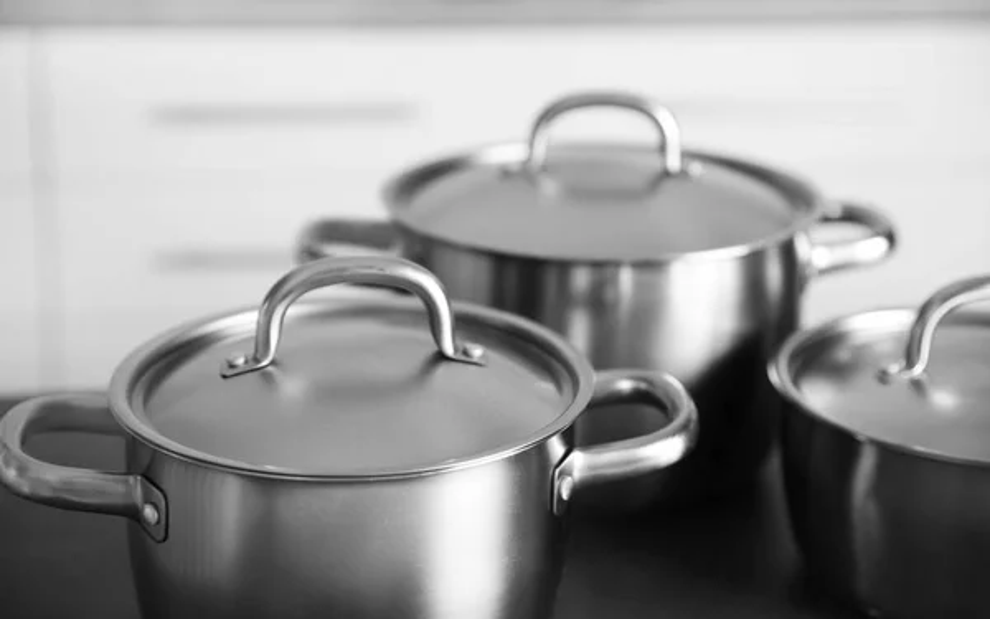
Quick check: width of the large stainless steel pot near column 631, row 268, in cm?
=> About 22.1 cm
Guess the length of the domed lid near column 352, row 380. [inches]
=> About 8.3 in
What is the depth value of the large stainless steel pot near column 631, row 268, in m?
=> About 1.060 m
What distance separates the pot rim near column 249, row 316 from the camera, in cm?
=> About 102.8 cm
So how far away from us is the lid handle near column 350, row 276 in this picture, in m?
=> About 0.938 m
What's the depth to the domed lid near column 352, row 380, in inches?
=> About 37.5 in
